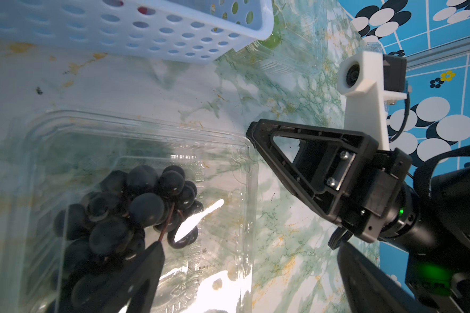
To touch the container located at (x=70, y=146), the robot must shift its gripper 12.4 cm to the left, 3.3 cm up and 5.1 cm forward.
